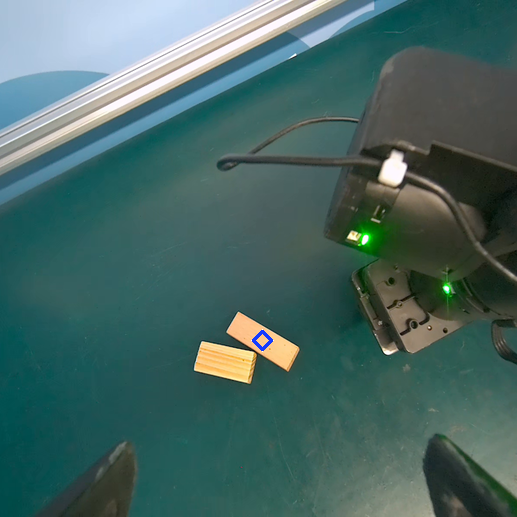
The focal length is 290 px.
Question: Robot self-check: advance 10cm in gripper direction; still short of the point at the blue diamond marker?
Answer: Yes

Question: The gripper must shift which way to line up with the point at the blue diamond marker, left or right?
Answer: left

